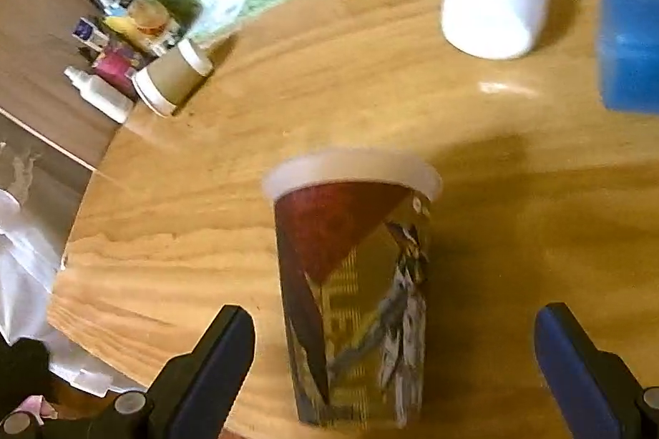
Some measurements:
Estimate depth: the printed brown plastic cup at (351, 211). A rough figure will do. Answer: It's about 17 cm away.
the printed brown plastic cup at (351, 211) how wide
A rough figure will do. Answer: 6 cm
